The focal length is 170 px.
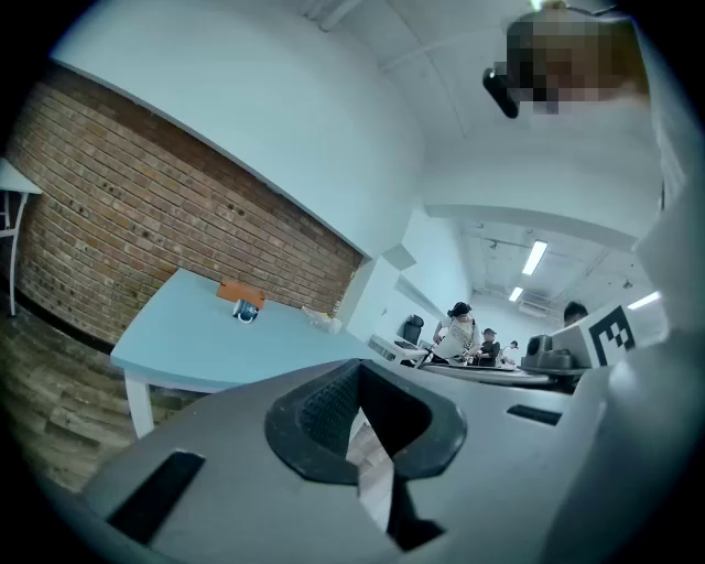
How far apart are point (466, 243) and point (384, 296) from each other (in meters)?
2.837

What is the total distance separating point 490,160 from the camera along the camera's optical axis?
1112 mm

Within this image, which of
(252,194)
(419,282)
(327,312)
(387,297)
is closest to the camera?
(252,194)

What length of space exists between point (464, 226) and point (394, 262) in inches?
87.26

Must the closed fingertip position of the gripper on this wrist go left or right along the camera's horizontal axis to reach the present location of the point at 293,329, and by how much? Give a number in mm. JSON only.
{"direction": "left", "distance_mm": 317}

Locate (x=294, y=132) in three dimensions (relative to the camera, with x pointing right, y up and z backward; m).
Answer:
(-0.349, 0.872, -0.756)

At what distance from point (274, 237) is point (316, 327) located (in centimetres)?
64.5

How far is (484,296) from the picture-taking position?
4.694 m

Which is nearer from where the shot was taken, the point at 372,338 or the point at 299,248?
the point at 299,248

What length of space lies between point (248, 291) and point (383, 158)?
1460mm

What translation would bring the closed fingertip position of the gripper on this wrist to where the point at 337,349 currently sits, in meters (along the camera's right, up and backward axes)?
(-0.094, -0.312, -0.725)

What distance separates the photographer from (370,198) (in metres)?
1.269

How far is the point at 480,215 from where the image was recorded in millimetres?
1175

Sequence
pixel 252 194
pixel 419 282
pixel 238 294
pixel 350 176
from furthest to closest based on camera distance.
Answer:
1. pixel 419 282
2. pixel 350 176
3. pixel 252 194
4. pixel 238 294

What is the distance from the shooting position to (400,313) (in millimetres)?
2365

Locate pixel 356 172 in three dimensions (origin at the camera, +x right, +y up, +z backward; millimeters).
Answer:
(17, 809, -1114)

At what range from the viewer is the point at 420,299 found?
263.9 cm

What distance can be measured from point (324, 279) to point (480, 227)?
9.562 ft

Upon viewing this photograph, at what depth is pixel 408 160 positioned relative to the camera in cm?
144.9

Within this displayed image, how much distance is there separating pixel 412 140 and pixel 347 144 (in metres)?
0.963

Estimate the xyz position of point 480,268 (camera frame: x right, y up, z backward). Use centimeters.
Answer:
(330.7, 32.0, -372.4)

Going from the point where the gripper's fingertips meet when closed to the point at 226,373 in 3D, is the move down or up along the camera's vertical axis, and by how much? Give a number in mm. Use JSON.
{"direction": "down", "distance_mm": 174}

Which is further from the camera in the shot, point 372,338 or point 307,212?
point 372,338

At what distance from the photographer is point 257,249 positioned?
948mm

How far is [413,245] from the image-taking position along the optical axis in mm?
1473

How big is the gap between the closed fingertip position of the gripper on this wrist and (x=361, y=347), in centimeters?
101.6

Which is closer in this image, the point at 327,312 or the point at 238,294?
the point at 238,294
